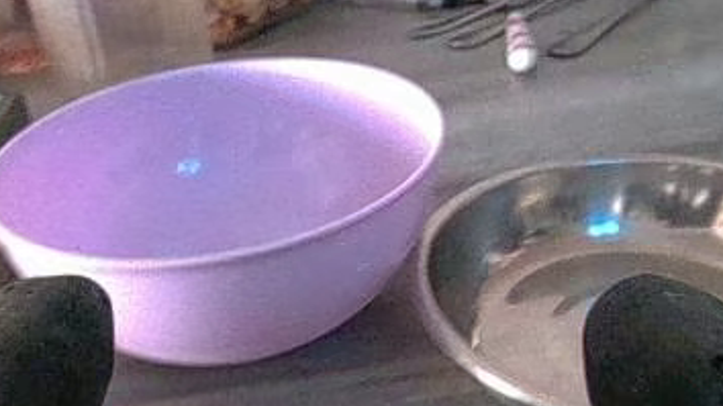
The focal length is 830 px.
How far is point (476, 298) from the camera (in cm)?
25.6
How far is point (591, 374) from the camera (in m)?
0.101
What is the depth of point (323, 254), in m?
0.207
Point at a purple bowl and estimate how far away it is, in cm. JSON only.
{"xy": [209, 196], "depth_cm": 30.2}
